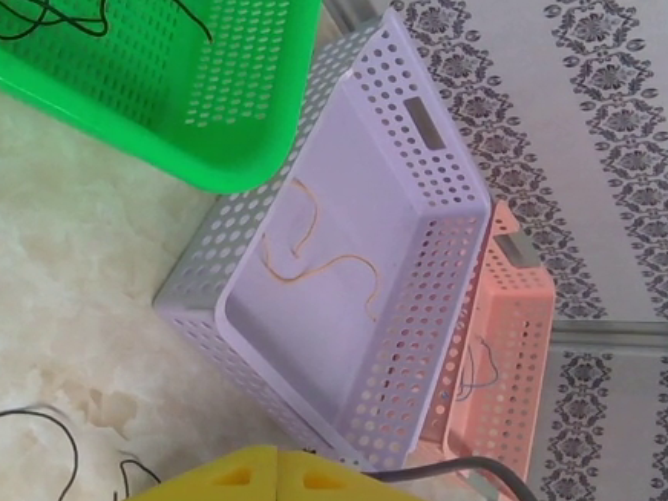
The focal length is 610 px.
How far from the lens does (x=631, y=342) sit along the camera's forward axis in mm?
923

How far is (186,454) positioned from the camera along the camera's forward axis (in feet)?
1.39

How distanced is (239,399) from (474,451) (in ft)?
1.29

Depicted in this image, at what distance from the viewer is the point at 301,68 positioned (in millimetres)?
399

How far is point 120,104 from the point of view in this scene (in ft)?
1.28

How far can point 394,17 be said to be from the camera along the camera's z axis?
0.53 m

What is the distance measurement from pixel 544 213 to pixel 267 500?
2.571ft

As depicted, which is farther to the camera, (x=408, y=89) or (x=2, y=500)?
(x=408, y=89)

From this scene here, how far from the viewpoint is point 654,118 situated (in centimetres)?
63.8

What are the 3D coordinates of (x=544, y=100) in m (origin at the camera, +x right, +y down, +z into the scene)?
(0.220, -0.158, 0.659)

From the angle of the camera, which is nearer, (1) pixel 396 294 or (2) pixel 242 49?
(2) pixel 242 49

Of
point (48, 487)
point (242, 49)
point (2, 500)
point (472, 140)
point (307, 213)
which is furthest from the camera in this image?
point (472, 140)

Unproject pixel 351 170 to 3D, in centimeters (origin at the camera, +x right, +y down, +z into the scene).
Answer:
(1.6, -7.9, 60.3)

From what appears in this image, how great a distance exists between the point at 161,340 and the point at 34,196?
5.17 inches

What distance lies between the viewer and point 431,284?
2.062 ft

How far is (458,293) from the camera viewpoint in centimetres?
60.5

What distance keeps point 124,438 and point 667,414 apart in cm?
75.9

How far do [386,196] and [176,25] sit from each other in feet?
0.98

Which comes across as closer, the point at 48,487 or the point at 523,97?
the point at 48,487

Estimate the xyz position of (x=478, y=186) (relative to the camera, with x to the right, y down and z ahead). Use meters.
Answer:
(0.150, -0.067, 0.649)

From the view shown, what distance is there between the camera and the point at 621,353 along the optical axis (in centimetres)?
93.8

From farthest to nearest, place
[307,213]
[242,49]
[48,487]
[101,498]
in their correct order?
[307,213]
[242,49]
[101,498]
[48,487]

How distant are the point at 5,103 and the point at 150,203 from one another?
0.374 feet
